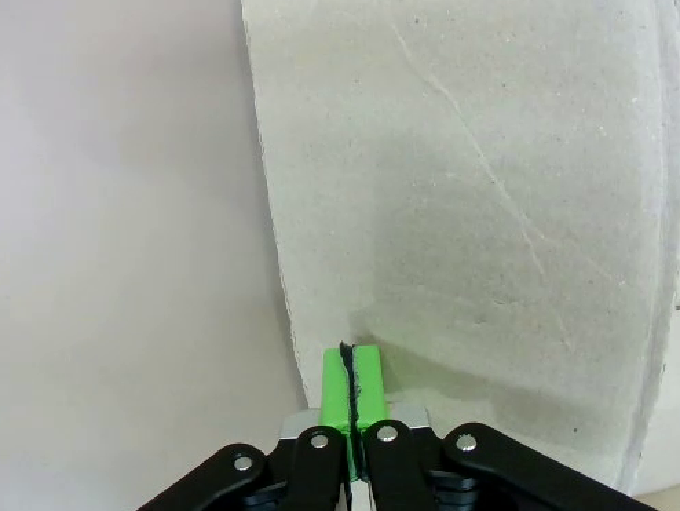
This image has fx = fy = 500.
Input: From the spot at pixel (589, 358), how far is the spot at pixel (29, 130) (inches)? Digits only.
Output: 9.7
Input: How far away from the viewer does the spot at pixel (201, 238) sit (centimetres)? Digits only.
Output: 20.2
